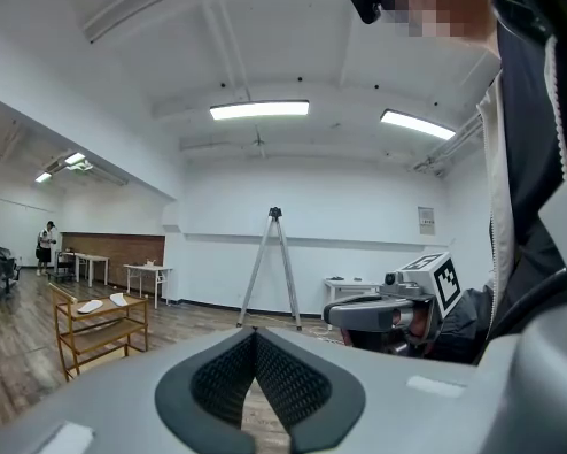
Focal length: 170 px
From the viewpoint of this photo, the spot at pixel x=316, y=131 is 301 cm away.
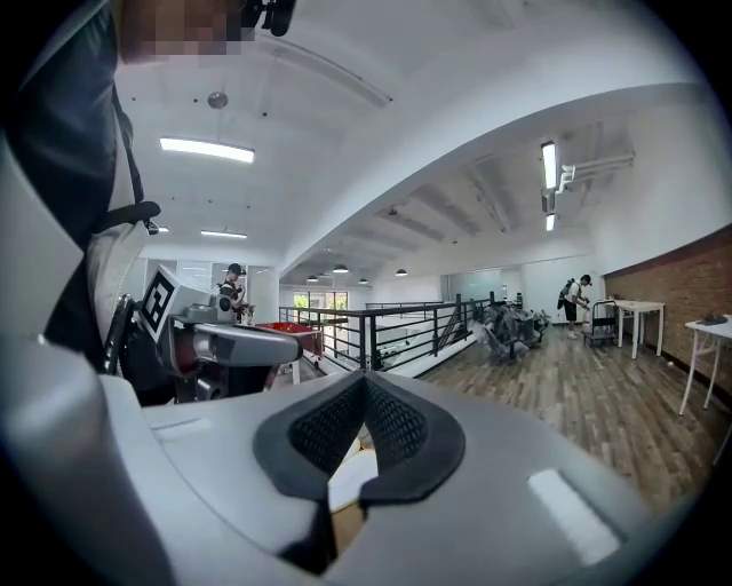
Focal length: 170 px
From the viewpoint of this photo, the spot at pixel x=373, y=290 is 614 cm away.
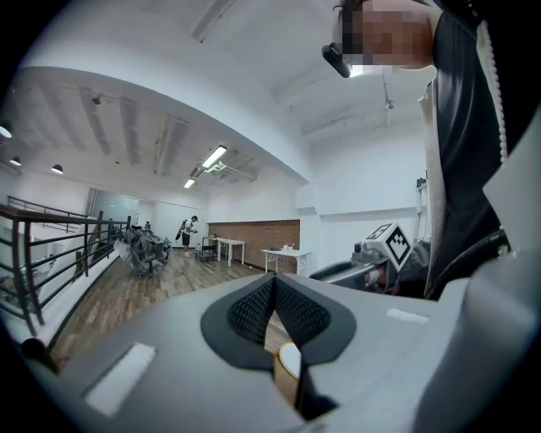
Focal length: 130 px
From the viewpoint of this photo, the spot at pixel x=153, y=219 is 413 cm away.
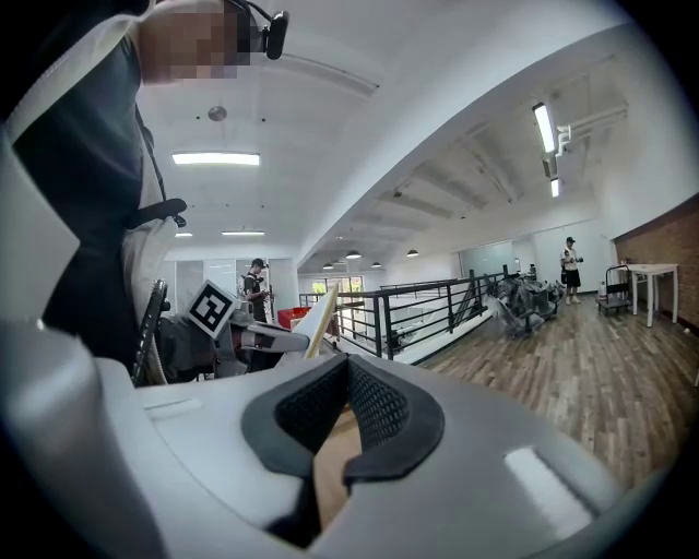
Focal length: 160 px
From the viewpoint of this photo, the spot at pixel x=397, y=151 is 131 cm away.
